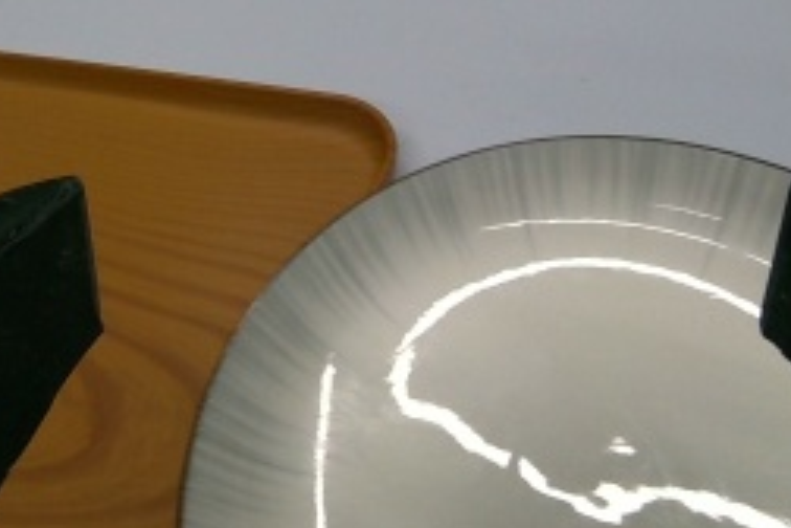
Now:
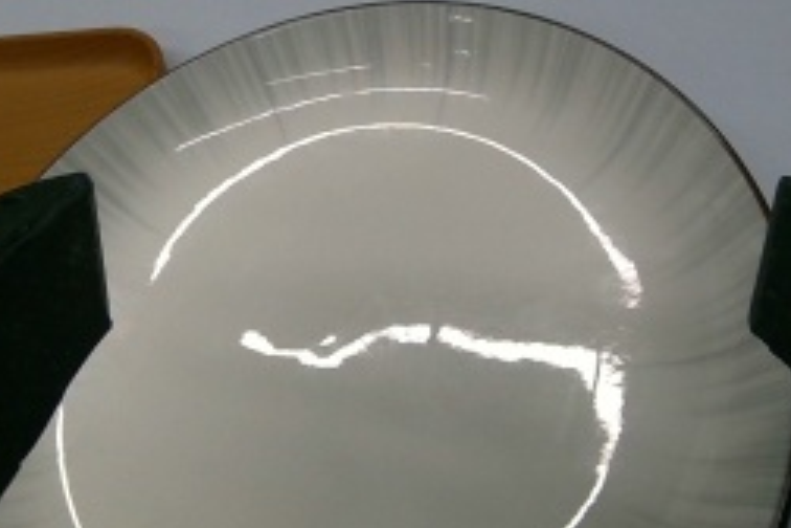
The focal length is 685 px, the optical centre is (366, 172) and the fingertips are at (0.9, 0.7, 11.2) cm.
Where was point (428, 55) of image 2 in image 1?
[703, 203]
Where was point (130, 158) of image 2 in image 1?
[380, 244]
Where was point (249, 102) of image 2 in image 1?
[501, 208]
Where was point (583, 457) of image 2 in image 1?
out of view
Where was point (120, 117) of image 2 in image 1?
[379, 202]
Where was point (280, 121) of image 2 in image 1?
[531, 234]
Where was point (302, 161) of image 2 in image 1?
[554, 282]
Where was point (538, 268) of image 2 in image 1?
out of view
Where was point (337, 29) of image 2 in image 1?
[609, 157]
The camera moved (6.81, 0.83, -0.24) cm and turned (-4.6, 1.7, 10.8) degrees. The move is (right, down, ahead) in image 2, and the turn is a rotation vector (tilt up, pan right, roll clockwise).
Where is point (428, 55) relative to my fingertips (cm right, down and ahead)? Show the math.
Same point in image 1: (703, 203)
Lens distortion: small
Corrected for the turn = (703, 203) rotated by (4.6, -1.7, -10.8) degrees = (674, 87)
Parallax in x = 674 - 428 = 246 px
Pixels from centre = 674 - 366 = 308 px
Depth = (focal length × move right - pixels from centre × move ahead) / parallax = (685 × 6.81 - 308 × (-0.24)) / 246 = (4664.85 - (-73.92)) / 246 = 4738.77 / 246 = 19.3 cm
Right of the camera = (x - centre x) × depth / focal length = (428 - 366) × 19.3 / 685 = 1.7 cm
Down from the camera = (y - centre y) × depth / focal length = (55 - 172) × 19.3 / 685 = -3.3 cm
Offset = (right, down, depth) - fingertips = (1.7, -3.3, 19.3) - (0.9, 0.7, 11.2) = (0.8, -4.0, 8.1) cm
If I closed now, would that point be between the fingertips? no
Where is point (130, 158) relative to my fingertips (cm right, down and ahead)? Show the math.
Same point in image 1: (380, 244)
Lens distortion: small
Corrected for the turn = (380, 244) rotated by (4.6, -1.7, -10.8) degrees = (368, 187)
Parallax in x = 368 - 130 = 238 px
Pixels from centre = 368 - 366 = 2 px
Depth = (focal length × move right - pixels from centre × move ahead) / parallax = (685 × 6.81 - 2 × (-0.24)) / 238 = (4664.85 - (-0.48)) / 238 = 4665.33 / 238 = 19.6 cm
Right of the camera = (x - centre x) × depth / focal length = (130 - 366) × 19.6 / 685 = -6.8 cm
Down from the camera = (y - centre y) × depth / focal length = (158 - 172) × 19.6 / 685 = -0.4 cm
Offset = (right, down, depth) - fingertips = (-6.8, -0.4, 19.6) - (0.9, 0.7, 11.2) = (-7.7, -1.1, 8.4) cm
If I closed now, would that point be between the fingertips? no
